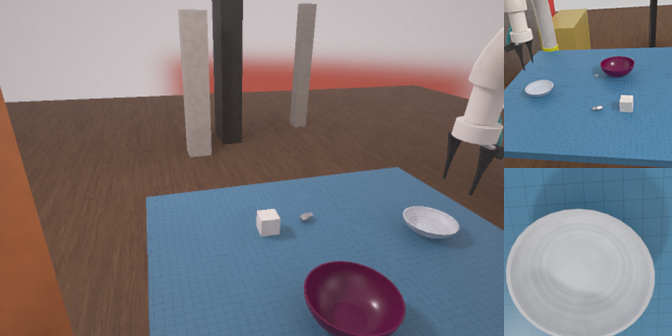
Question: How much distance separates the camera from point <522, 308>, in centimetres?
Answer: 18.5 centimetres

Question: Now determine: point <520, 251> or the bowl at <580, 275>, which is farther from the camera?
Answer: The bowl at <580, 275>

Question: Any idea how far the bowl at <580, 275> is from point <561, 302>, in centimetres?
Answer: 3.1 centimetres

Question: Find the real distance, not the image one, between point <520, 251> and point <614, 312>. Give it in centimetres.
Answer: 9.4 centimetres

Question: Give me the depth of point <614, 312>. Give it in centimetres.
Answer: 19.7 centimetres

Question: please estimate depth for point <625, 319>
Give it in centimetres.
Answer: 18.8 centimetres

